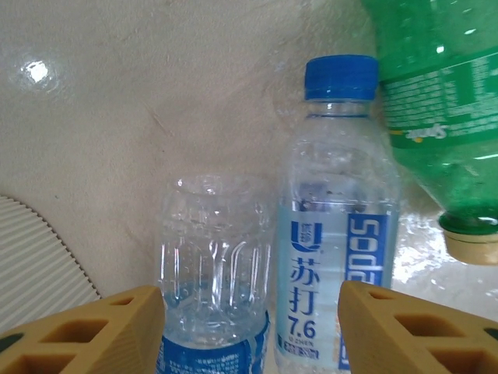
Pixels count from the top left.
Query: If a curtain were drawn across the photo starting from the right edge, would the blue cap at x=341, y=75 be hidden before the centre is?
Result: yes
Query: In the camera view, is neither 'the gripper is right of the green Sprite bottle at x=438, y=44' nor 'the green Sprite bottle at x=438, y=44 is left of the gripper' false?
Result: no
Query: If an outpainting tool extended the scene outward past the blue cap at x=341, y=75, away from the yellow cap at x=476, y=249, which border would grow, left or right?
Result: left
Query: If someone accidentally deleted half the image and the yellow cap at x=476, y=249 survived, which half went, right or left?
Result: left
